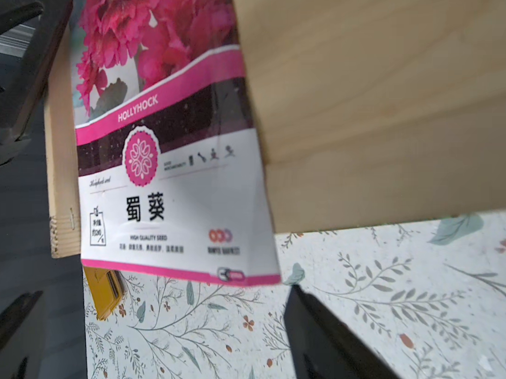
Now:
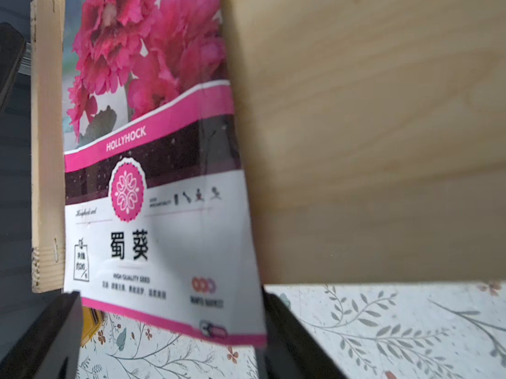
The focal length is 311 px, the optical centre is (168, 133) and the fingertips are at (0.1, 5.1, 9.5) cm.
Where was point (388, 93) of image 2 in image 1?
[386, 37]
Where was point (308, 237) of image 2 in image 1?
[312, 184]
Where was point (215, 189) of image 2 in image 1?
[229, 147]
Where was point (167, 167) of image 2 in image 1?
[181, 131]
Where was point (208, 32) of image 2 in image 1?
out of view
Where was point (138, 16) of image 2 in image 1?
out of view
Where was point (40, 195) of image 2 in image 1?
[54, 167]
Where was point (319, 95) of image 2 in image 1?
[320, 45]
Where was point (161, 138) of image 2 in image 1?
[174, 104]
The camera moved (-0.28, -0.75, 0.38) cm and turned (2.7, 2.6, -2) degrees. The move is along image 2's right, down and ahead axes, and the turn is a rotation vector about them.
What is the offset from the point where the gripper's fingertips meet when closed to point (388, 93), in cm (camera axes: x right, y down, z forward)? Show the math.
In image 1: (386, 37)
Lens distortion: small, but non-square pixels can throw off triangulation
Depth by eye ≈ 7.6 cm
Right of the camera = (x - centre x) · depth / focal length = (388 - 168) · 7.6 / 311 = 5.4 cm
Down from the camera = (y - centre y) · depth / focal length = (93 - 133) · 7.6 / 311 = -1.0 cm
From the fingertips = (right, down, depth) - fingertips = (5.4, -1.0, 7.6) - (0.1, 5.1, 9.5) = (5.3, -6.1, -1.9) cm
Would the fingertips close on that exact spot? no
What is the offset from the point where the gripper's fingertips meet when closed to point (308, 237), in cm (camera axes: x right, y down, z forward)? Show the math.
In image 1: (312, 184)
Lens distortion: small, but non-square pixels can throw off triangulation
Depth by eye ≈ 8.4 cm
Right of the camera ≈ 3.8 cm
Down from the camera ≈ 2.6 cm
From the fingertips = (right, down, depth) - fingertips = (3.8, 2.6, 8.4) - (0.1, 5.1, 9.5) = (3.7, -2.5, -1.1) cm
Would the fingertips close on that exact spot? no
